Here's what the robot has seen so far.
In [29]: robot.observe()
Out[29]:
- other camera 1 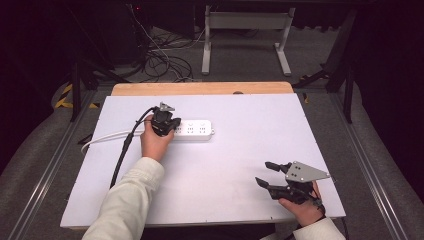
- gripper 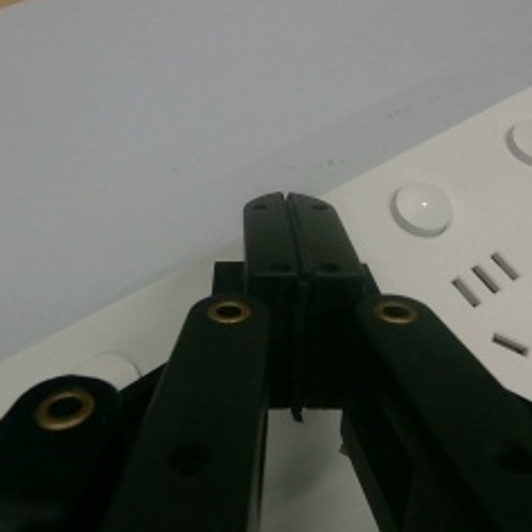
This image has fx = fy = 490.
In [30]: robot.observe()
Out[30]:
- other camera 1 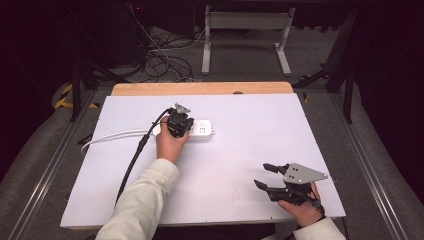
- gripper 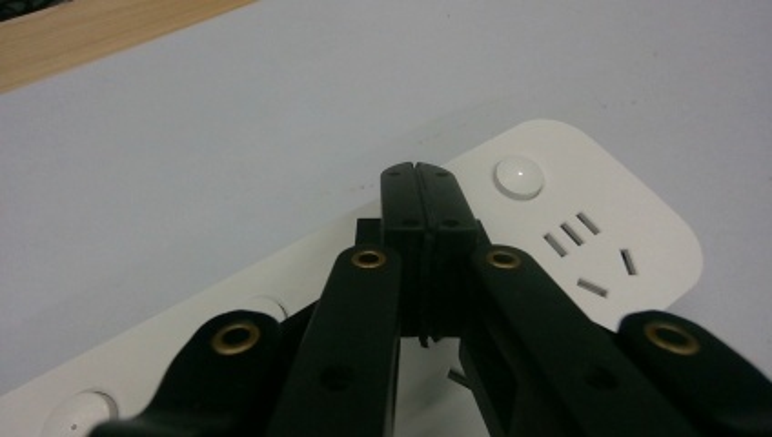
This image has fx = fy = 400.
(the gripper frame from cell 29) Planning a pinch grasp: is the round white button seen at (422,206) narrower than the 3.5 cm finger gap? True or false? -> true
